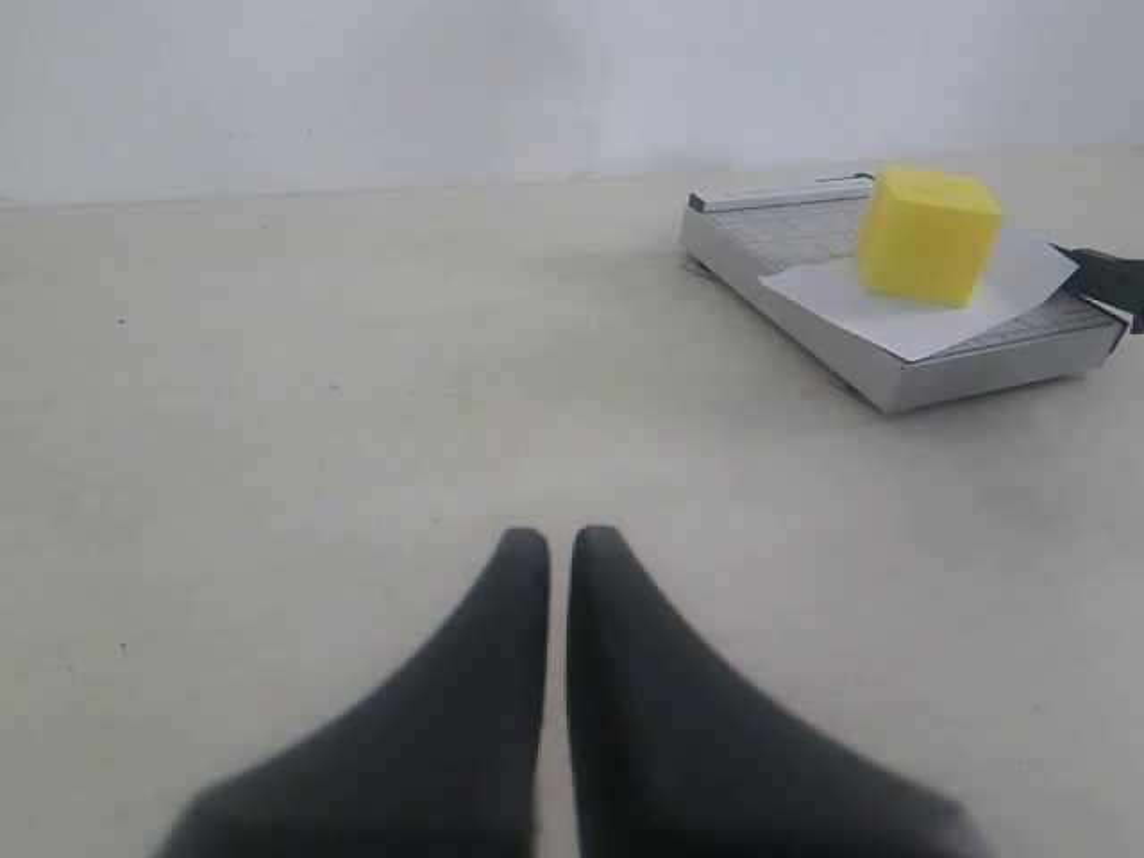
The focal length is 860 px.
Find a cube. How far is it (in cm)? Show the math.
Location: (932, 227)
Endpoints: (907, 296), (948, 174)
Apparent size = √((948 − 907)² + (296 − 174)²) = 129 px
Physical size ≈ 8.1 cm
Depth = focal length × physical size / apparent size = 860 × 8.1 / 129 = 54.0 cm
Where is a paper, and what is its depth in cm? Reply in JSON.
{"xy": [1026, 269], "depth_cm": 56.1}
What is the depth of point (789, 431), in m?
0.462
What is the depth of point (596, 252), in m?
0.619
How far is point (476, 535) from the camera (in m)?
0.375
